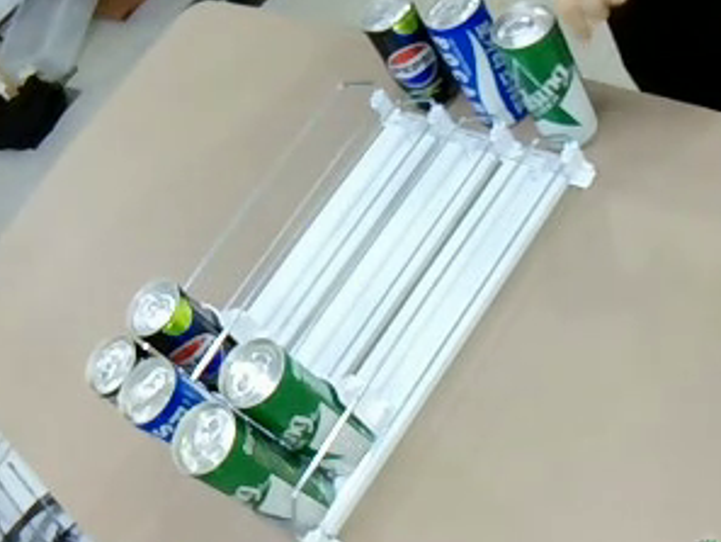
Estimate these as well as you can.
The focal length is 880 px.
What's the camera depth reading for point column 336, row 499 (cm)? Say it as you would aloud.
sixty-five centimetres
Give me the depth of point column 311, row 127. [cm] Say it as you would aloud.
ninety-two centimetres
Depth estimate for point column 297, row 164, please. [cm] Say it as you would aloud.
ninety centimetres
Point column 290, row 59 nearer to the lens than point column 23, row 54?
yes
